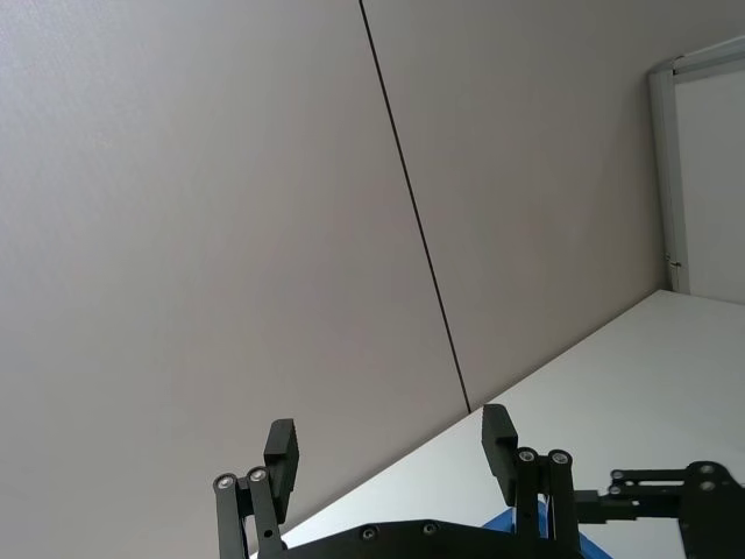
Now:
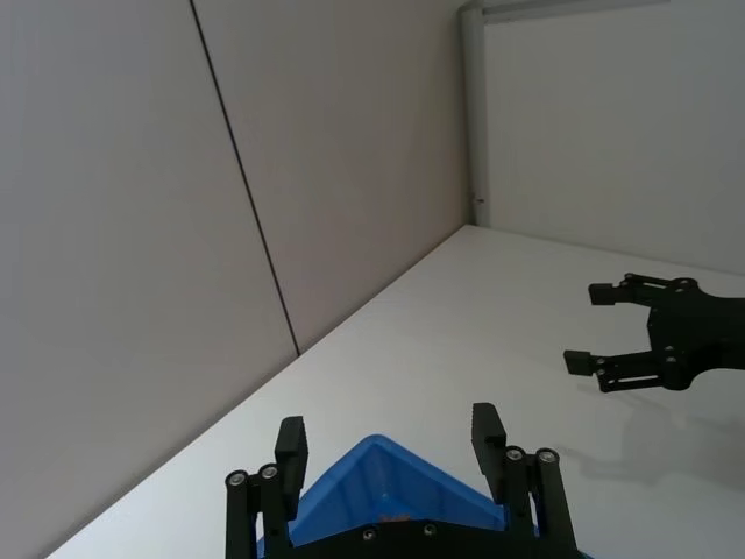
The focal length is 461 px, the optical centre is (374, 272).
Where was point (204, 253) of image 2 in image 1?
[389, 310]
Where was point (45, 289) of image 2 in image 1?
[274, 333]
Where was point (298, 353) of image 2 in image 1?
[469, 410]
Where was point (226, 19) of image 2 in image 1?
[415, 119]
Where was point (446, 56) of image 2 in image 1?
[631, 119]
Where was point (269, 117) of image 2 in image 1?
[449, 193]
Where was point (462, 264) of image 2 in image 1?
[652, 333]
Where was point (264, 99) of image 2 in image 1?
[445, 179]
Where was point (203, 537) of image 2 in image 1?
out of view
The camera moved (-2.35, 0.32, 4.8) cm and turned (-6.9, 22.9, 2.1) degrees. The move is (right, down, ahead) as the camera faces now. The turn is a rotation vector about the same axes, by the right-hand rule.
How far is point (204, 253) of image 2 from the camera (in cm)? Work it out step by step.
Match in image 1: (389, 310)
Lens distortion: small
With the camera's turn undone = (389, 310) rotated by (6.9, -22.9, -2.1) degrees = (197, 257)
Shift in x = 197 - 204 = -7 px, too small to triangulate
Estimated depth ≈ 46.4 cm
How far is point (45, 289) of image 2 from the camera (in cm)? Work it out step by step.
Match in image 1: (274, 333)
Lens distortion: small
With the camera's turn undone = (274, 333) rotated by (6.9, -22.9, -2.1) degrees = (54, 291)
Shift in x = 54 - 45 = 9 px, too small to triangulate
Estimated depth ≈ 36.1 cm
